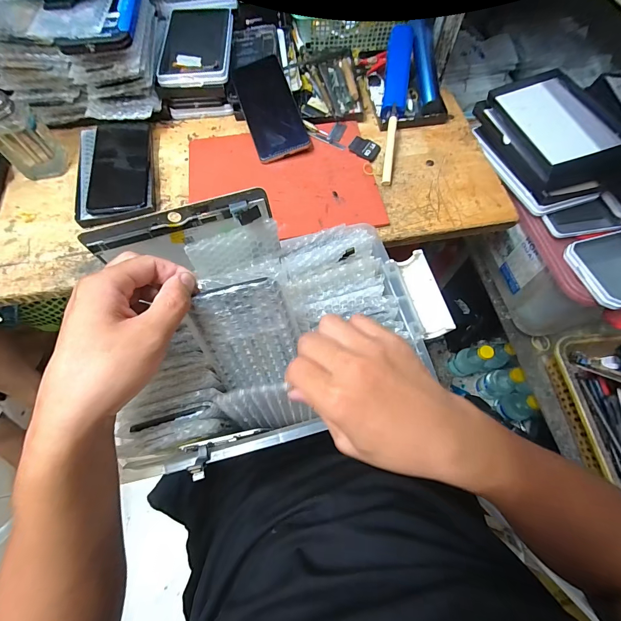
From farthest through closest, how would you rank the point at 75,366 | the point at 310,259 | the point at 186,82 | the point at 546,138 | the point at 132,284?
1. the point at 186,82
2. the point at 546,138
3. the point at 310,259
4. the point at 132,284
5. the point at 75,366

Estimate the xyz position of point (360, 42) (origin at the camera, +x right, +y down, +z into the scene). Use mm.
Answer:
(81, -436, 526)

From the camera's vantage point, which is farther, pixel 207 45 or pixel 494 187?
pixel 207 45

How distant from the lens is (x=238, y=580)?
28.2 cm

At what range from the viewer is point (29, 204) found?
43.4 centimetres

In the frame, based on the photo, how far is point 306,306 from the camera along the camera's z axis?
30.9cm

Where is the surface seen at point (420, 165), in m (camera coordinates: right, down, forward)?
(0.153, -0.202, 0.451)

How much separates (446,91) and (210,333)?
52.7 cm

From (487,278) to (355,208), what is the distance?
31.2 centimetres

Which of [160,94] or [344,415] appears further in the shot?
[160,94]

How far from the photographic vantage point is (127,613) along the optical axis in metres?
0.832

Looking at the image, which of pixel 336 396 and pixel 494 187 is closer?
pixel 336 396

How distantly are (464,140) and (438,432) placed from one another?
0.438 metres

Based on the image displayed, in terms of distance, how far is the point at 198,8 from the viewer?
0.511 m

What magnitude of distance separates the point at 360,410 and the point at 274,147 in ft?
1.267

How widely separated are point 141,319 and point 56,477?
0.106 meters

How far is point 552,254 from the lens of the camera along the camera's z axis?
1.368 feet

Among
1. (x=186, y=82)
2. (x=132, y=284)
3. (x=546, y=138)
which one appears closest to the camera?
(x=132, y=284)

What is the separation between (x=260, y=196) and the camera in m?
0.287

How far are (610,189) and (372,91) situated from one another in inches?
14.20

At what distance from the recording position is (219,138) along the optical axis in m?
0.483

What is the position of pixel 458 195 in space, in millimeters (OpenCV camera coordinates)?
(196, -152, 428)

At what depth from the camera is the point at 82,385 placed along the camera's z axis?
0.630ft
